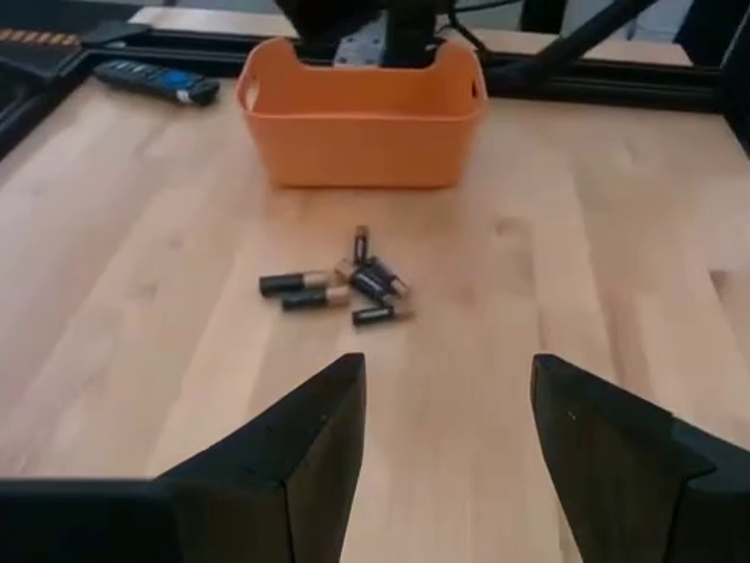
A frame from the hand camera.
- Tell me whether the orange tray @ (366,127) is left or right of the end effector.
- left
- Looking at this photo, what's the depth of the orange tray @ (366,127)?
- 40.8cm
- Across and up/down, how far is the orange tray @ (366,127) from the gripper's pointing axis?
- 5.0cm left, then 3.7cm up
